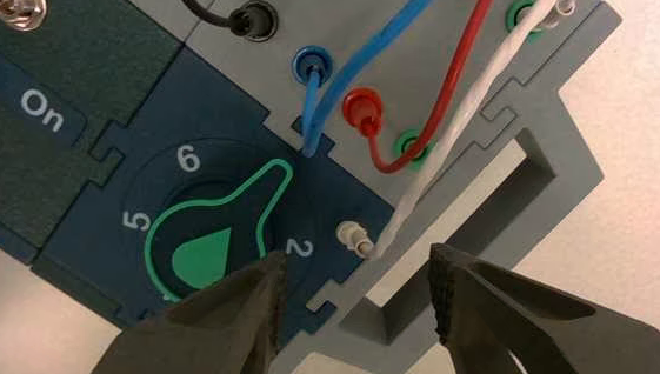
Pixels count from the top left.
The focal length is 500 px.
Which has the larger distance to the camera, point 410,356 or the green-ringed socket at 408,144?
Point 410,356.
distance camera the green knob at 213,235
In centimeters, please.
Approx. 16.7 centimeters.
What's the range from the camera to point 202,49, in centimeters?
Approx. 16.7 centimeters.
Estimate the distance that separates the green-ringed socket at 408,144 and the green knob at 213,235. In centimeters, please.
Approx. 7.4 centimeters.
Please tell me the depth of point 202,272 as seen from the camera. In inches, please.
Approx. 6.7 inches.
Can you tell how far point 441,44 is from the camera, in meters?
Approx. 0.166 meters.
